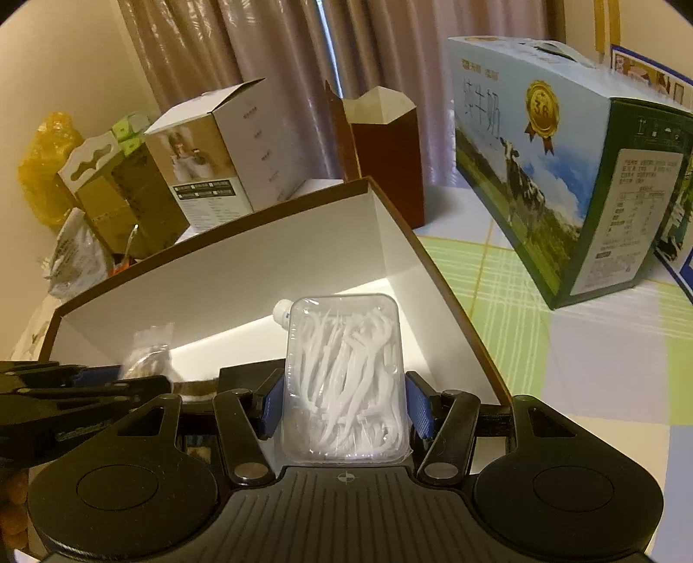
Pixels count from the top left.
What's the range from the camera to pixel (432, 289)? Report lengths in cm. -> 18.1
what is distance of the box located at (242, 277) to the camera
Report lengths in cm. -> 28.1
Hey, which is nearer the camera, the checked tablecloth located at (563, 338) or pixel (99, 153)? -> checked tablecloth located at (563, 338)
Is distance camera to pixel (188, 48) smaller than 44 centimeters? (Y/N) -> N.
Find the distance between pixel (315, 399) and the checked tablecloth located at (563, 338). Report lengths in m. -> 0.238
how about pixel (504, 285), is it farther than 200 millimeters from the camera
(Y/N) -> Y.
